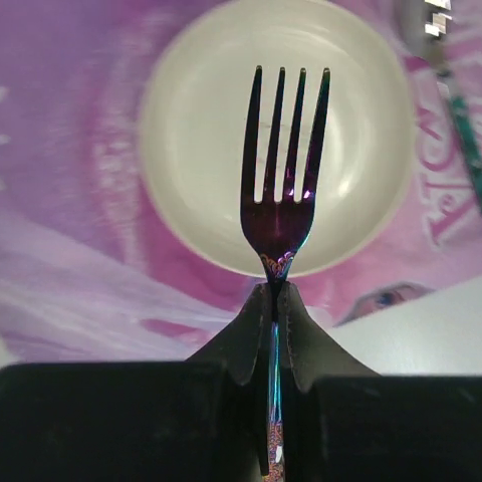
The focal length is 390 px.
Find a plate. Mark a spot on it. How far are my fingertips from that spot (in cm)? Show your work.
Where the fingertips would meet: pixel (275, 292), depth ≈ 14.9 cm
Plate: pixel (188, 151), depth ≈ 29.2 cm
Forward = object depth − fingertip depth = 29.2 − 14.9 = 14.3 cm
Right of the fingertips ≈ -6.4 cm
Down from the fingertips ≈ -8.7 cm
Distance = √(forward² + right² + down²) = √(14.3² + (-6.4)² + (-8.7)²) = 17.9 cm
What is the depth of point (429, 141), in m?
0.314
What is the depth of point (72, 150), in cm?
28.5
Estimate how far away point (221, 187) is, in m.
0.304
